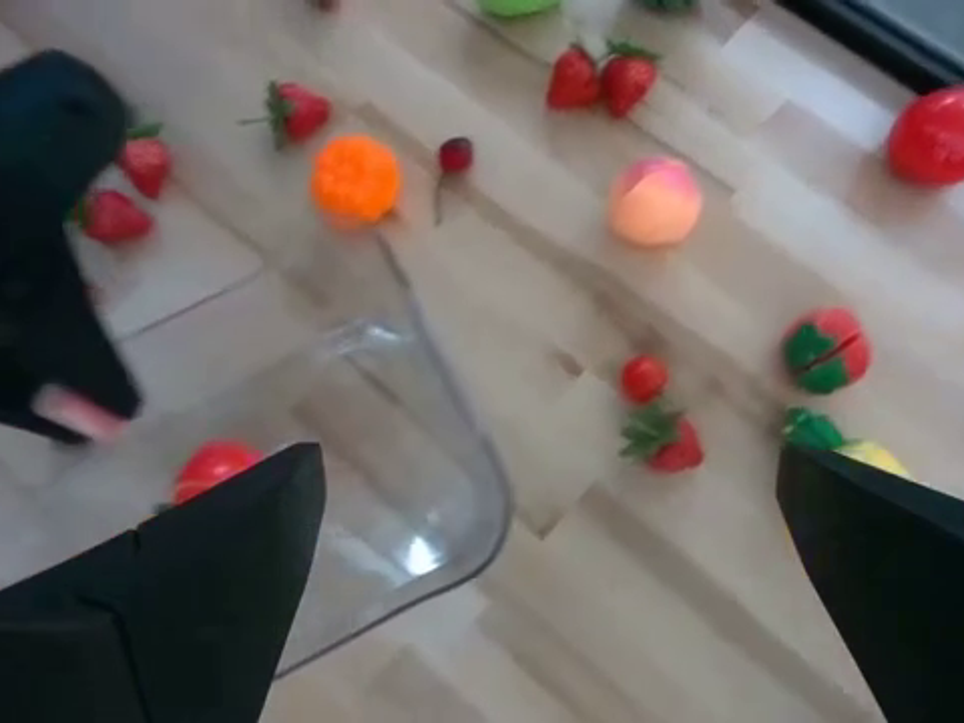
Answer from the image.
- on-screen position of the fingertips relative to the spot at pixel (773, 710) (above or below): above
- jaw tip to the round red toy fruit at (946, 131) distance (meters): 0.375
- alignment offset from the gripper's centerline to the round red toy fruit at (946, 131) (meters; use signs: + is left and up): (-0.233, 0.048)
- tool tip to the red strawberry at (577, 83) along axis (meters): 0.333
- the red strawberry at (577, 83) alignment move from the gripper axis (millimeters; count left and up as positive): (-30, 73)
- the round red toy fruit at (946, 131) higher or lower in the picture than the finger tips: higher
